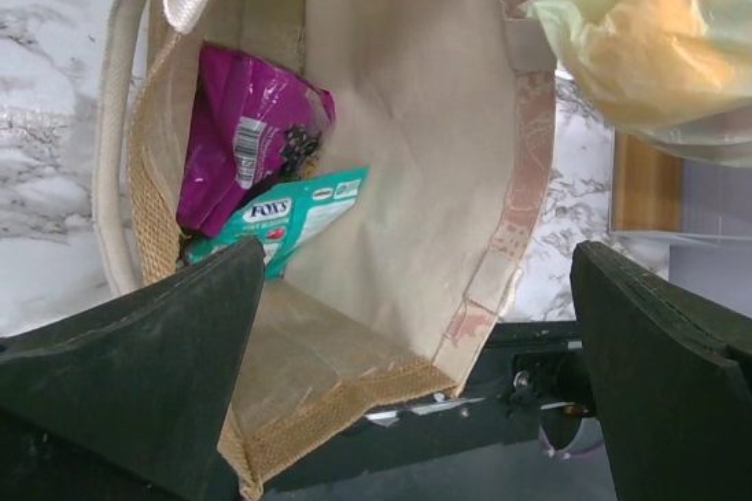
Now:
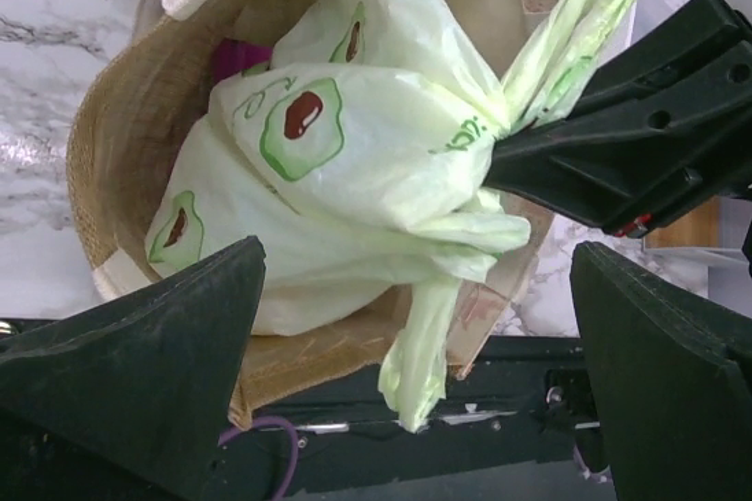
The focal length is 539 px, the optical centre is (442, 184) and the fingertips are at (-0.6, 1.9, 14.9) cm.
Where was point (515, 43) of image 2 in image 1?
[493, 49]
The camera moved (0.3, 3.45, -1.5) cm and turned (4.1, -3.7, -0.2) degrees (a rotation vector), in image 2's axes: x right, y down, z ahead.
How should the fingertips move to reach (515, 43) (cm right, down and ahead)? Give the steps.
Same point in image 1: (493, 49)
Lens distortion: small
Corrected for the turn = (493, 49) rotated by (-4.1, 3.7, 0.2) degrees = (528, 89)
Shift in y = 89 - 43 = 46 px
Pixels from centre = 89 - 184 = -95 px
Depth = (focal length × move down - pixels from centre × move ahead) / shift = (539 × 3.45 - (-95) × (-1.5)) / 46 = (1859.55 - 142.5) / 46 = 1717.05 / 46 = 37.3 cm
Right of the camera = (x - centre x) × depth / focal length = (515 - 442) × 37.3 / 539 = 5.1 cm
Down from the camera = (y - centre y) × depth / focal length = (43 - 184) × 37.3 / 539 = -9.8 cm
From the fingertips = (right, down, depth) - fingertips = (5.1, -9.8, 37.3) - (-0.6, 1.9, 14.9) = (5.7, -11.7, 22.4) cm
Would closing now pinch that exact spot? no
